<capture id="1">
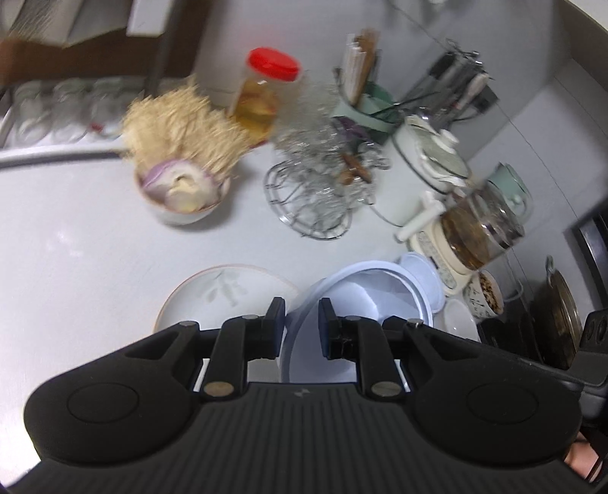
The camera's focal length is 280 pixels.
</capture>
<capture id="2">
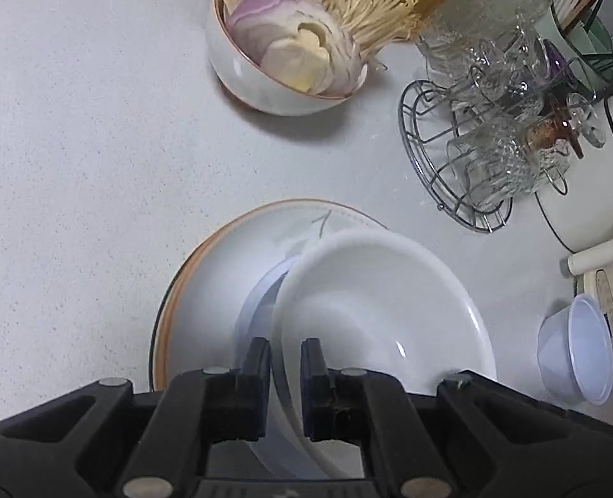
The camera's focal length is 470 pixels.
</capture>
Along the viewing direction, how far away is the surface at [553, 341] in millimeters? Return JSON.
{"value_mm": 416}
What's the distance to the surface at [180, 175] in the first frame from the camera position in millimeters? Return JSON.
{"value_mm": 270}
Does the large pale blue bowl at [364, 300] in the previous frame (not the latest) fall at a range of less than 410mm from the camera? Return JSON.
{"value": true}
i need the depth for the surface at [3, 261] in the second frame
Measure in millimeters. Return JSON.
{"value_mm": 203}
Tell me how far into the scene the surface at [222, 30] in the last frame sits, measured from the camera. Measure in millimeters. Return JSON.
{"value_mm": 249}
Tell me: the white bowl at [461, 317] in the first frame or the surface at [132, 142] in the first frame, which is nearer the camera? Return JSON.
{"value": "surface at [132, 142] in the first frame"}
